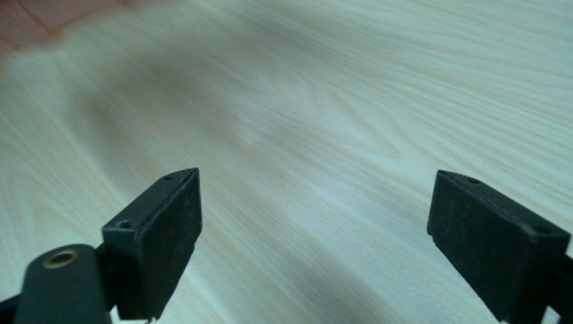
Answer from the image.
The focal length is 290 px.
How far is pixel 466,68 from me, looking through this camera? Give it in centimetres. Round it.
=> About 22 cm from the camera.
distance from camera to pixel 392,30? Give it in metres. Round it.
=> 0.25 m from the camera.
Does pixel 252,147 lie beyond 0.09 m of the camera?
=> Yes.
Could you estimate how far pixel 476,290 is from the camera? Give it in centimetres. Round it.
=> Around 8 cm.
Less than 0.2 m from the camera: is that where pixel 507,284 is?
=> Yes.
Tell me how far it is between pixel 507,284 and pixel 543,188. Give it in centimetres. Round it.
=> 13 cm or so.
